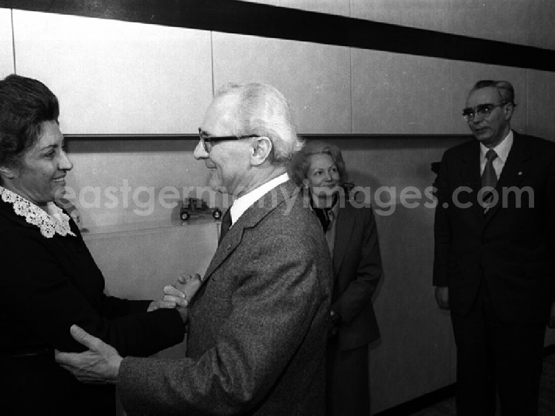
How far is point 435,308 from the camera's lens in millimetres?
3312

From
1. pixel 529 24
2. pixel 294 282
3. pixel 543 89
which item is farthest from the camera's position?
pixel 543 89

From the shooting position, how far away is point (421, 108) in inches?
128

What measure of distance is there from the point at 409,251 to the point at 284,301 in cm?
227

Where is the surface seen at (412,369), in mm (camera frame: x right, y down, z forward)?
(879, 1052, 3230)

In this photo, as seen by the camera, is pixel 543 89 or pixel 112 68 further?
pixel 543 89

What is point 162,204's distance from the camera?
266 centimetres

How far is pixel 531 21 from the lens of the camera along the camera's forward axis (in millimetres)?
855

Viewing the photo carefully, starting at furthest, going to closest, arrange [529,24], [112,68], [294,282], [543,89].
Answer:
[543,89] → [112,68] → [294,282] → [529,24]

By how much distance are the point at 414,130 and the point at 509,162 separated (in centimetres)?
98

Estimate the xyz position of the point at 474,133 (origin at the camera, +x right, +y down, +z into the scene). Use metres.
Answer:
(0.98, -0.37, 2.47)

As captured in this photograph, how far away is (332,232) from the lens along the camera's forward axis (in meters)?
2.56

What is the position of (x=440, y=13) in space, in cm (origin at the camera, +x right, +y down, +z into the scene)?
(115, -136, 348)

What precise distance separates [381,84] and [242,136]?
6.65 ft

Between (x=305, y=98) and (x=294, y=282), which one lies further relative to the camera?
(x=305, y=98)

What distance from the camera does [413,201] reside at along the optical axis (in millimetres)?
3765

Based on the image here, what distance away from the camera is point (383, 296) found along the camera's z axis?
3.06 m

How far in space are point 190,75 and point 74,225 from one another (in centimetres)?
106

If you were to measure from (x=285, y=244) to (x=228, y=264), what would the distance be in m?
0.17

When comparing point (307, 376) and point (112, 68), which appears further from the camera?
point (112, 68)

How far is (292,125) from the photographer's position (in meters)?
1.32

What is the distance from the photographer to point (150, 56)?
223 centimetres

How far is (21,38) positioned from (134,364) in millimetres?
1454
